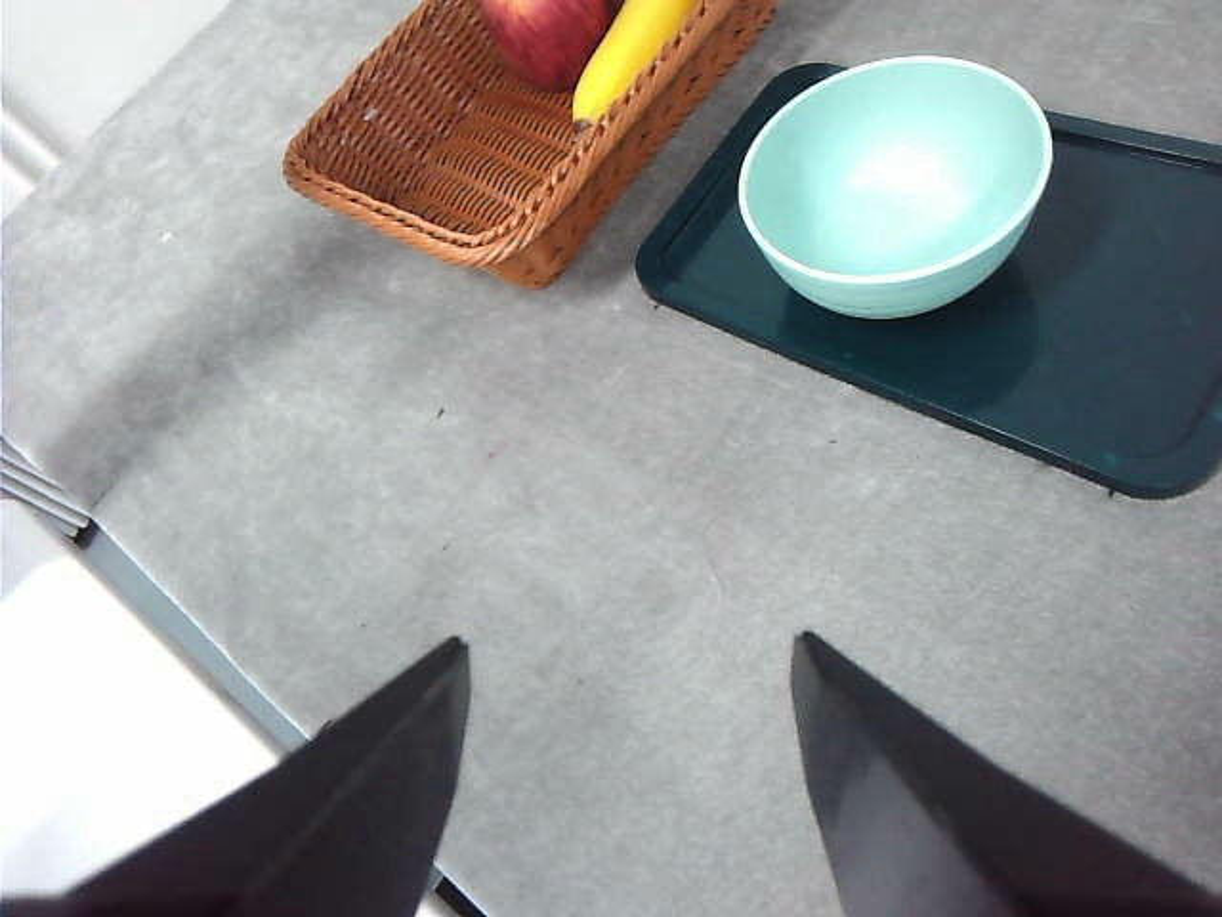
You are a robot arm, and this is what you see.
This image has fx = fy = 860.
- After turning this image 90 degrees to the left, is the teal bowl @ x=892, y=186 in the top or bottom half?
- Top
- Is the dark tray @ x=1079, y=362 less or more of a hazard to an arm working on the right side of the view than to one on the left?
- More
